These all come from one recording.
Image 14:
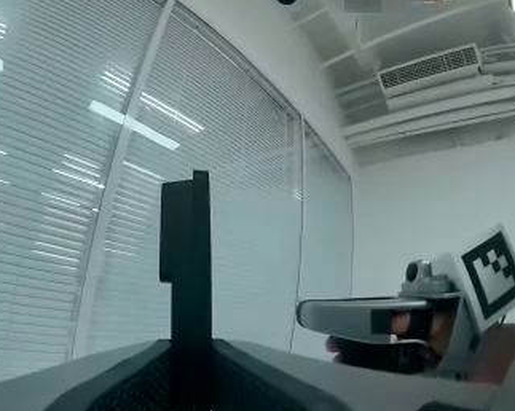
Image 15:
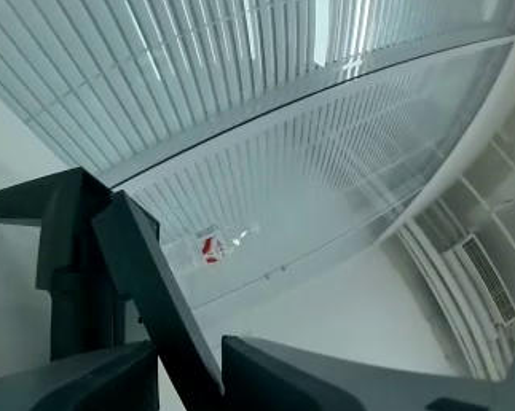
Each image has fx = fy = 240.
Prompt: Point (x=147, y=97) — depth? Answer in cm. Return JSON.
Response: {"answer_cm": 30.6}

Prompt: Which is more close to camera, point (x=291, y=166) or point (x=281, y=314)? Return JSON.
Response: {"answer": "point (x=291, y=166)"}

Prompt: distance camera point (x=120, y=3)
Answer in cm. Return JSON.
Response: {"answer_cm": 19.7}

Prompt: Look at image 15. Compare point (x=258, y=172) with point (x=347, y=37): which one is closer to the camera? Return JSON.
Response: {"answer": "point (x=347, y=37)"}

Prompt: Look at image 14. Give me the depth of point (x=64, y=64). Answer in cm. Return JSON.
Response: {"answer_cm": 49.3}

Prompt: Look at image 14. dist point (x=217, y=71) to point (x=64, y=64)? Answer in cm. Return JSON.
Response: {"answer_cm": 69.9}

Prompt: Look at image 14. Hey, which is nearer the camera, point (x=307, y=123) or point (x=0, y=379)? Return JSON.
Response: {"answer": "point (x=0, y=379)"}

